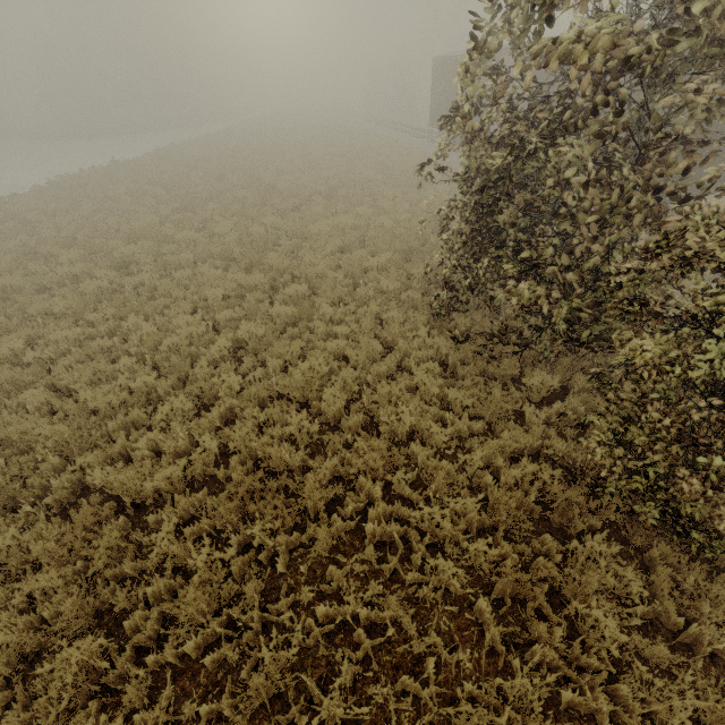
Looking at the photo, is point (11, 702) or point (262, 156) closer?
point (11, 702)

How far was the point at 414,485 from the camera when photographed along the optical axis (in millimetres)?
5453

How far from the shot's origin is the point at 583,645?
152 inches

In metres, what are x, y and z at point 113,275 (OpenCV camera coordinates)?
(-7.40, -2.58, 10.79)

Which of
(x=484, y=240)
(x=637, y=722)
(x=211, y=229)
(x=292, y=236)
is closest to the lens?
(x=637, y=722)

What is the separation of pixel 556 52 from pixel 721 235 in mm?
2137

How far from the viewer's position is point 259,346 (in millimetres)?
8477

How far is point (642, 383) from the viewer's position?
3.82 meters

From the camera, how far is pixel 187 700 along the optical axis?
366cm

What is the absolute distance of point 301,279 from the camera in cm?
1007

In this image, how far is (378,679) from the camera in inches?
147

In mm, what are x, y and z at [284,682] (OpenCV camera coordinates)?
(-800, 3298, 3736)

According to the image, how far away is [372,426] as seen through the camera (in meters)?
6.40

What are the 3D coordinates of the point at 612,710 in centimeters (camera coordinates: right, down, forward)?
(234, 327, 340)

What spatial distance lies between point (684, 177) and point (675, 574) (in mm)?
4317

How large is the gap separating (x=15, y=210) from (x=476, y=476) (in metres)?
23.8

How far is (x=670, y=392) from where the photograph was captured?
137 inches

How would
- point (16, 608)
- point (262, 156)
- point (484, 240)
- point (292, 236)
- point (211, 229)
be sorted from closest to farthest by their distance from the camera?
point (16, 608)
point (484, 240)
point (292, 236)
point (211, 229)
point (262, 156)

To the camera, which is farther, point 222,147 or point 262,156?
point 222,147

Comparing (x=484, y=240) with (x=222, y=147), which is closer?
(x=484, y=240)

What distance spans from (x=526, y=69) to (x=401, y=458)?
4.73 m

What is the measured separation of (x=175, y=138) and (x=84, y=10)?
22.9m
